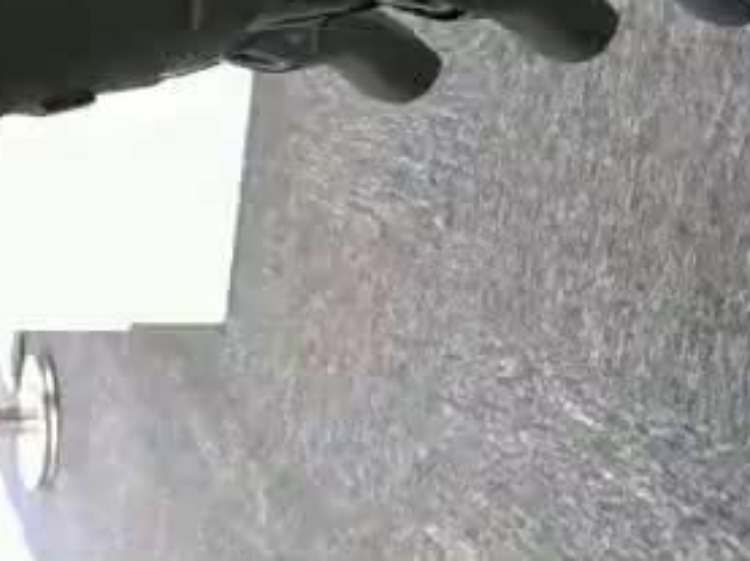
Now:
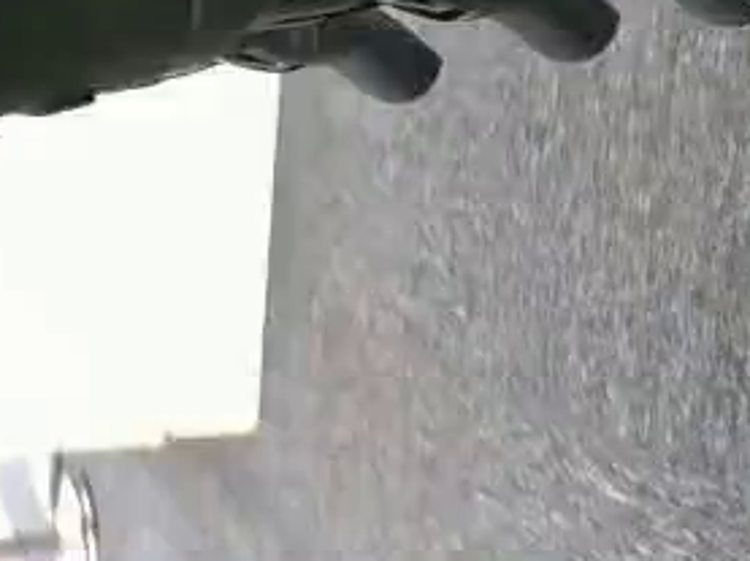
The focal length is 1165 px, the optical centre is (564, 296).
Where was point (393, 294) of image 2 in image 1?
[371, 197]
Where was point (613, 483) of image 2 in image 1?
[581, 407]
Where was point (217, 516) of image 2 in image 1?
[182, 405]
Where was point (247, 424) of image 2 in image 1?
[216, 316]
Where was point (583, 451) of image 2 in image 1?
[554, 372]
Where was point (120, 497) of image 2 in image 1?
[84, 378]
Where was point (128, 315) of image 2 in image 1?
[99, 200]
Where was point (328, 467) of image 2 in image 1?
[296, 367]
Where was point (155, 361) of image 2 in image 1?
[125, 248]
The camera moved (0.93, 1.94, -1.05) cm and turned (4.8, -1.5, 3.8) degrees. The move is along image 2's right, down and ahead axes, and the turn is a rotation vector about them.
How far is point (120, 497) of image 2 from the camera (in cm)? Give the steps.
Same point in image 1: (84, 378)
Lens distortion: small
With the camera's turn undone = (84, 378) rotated by (-4.8, 1.5, -3.8) degrees = (124, 506)
Disparity in y = 506 - 497 = 9 px, too small to triangulate
Depth by eye ~ 255.2 cm
